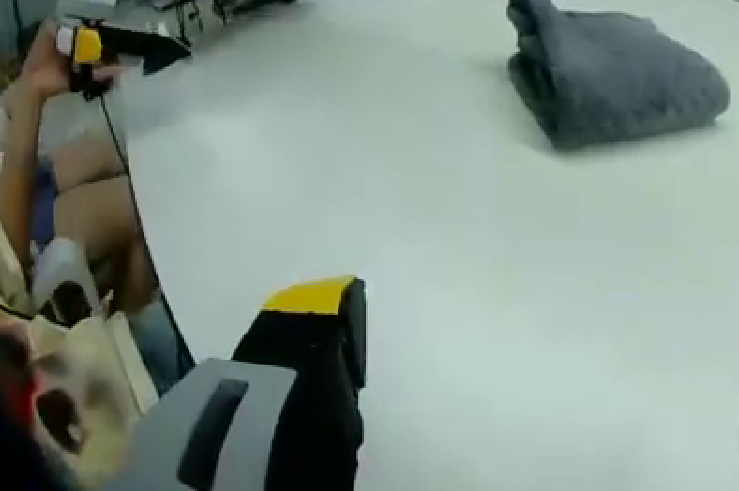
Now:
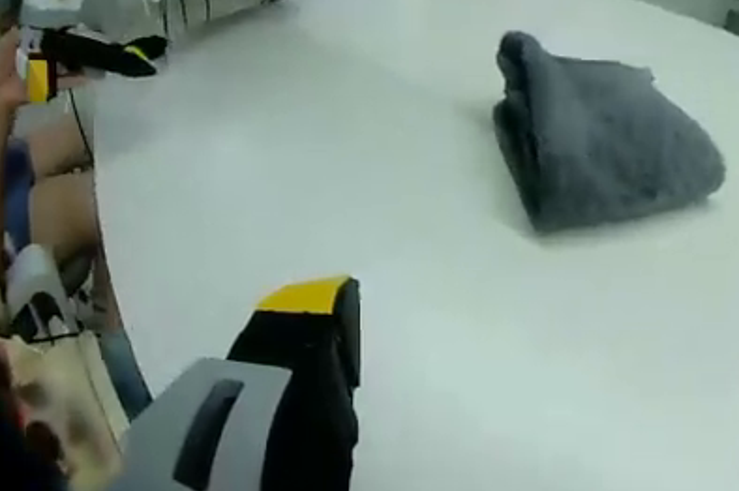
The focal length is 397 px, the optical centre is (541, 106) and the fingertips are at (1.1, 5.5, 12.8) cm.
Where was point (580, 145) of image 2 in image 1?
[592, 73]
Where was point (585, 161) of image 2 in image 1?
[597, 85]
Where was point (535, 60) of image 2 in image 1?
[544, 9]
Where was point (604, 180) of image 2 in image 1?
[617, 99]
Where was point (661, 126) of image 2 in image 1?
[666, 59]
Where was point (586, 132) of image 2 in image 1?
[596, 63]
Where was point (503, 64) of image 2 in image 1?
[514, 17]
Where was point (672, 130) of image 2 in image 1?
[677, 61]
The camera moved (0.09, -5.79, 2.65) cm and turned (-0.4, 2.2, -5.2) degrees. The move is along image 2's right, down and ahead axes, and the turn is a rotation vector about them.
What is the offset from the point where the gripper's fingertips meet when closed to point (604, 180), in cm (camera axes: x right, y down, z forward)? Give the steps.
Match in image 1: (617, 99)
Lens distortion: small
With the camera's turn undone = (617, 99) rotated by (0.4, -2.2, 5.2) degrees = (602, 102)
Shift in y = 102 − 180 = -78 px
Pixels from centre = 102 − 106 = -4 px
Depth = (focal length × move down − pixels from centre × move ahead) ÷ shift = (397 × (-5.79) − (-4) × 2.65) ÷ (-78) = (-2298.63 − (-10.6)) ÷ (-78) = -2288.03 ÷ (-78) = 29.3 cm
Right of the camera ≈ 4.8 cm
Down from the camera ≈ 5.6 cm
Offset = (right, down, depth) − fingertips = (4.8, 5.6, 29.3) − (1.1, 5.5, 12.8) = (3.7, 0.1, 16.5) cm
Would the fingertips close on that exact spot? no
